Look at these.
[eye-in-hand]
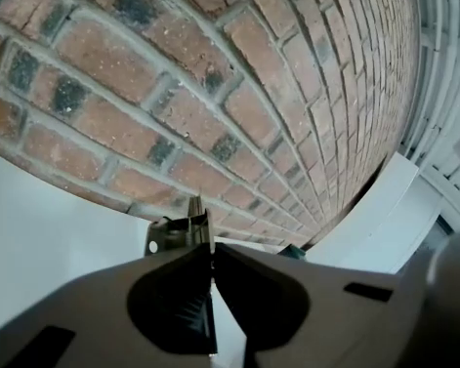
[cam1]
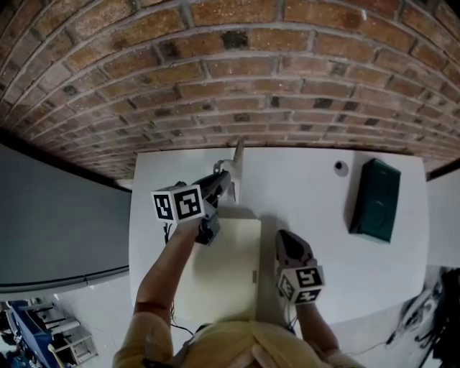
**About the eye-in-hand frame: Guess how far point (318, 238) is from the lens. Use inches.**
46.8

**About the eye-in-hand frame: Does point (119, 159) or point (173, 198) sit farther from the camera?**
point (173, 198)

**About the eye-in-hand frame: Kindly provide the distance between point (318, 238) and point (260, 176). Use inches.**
49.3

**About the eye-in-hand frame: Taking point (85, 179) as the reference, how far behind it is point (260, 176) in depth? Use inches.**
6.2

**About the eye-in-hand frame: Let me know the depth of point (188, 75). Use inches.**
5.0

